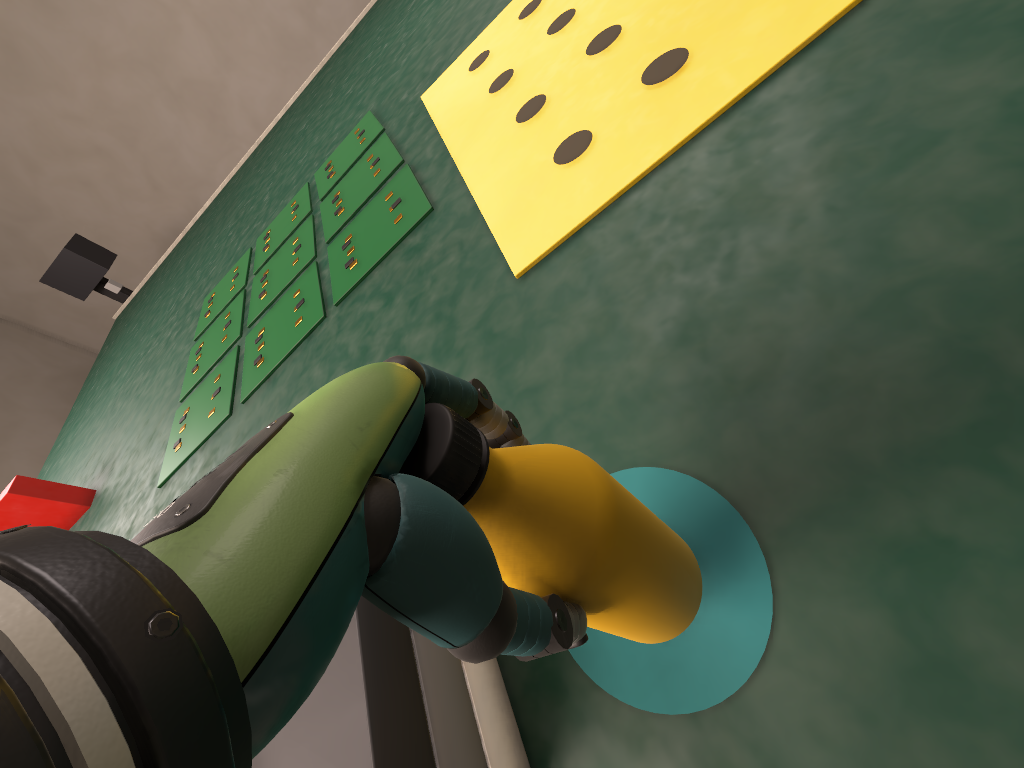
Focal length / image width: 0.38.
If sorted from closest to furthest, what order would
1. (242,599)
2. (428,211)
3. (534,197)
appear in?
1. (242,599)
2. (534,197)
3. (428,211)

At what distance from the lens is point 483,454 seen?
0.443 ft

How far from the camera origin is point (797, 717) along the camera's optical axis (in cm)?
23.1

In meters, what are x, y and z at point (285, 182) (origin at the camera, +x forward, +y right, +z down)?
(1.595, -0.860, -0.765)

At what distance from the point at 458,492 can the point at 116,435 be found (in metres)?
1.82

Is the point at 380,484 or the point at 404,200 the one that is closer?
the point at 380,484

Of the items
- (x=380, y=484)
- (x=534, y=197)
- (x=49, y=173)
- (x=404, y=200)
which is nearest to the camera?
(x=380, y=484)

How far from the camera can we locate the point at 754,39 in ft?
1.53

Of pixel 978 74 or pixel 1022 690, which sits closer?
pixel 1022 690

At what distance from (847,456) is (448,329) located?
448 millimetres

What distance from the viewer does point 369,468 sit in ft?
0.31

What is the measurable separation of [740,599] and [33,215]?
17.674 ft

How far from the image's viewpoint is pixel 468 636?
0.10 metres

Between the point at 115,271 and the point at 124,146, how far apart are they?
3.813ft

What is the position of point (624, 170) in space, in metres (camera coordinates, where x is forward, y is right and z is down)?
(0.498, 0.133, -0.253)

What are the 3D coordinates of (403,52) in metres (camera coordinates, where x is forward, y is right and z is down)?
(1.413, -0.365, -1.116)

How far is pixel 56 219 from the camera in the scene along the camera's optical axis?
3515 millimetres

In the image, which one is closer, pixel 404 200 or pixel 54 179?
pixel 404 200

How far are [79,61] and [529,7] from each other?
159.88 inches

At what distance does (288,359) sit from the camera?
2.785 ft

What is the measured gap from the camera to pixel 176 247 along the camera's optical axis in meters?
2.60

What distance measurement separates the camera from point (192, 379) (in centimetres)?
114.6

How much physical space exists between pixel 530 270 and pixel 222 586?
1.650 ft
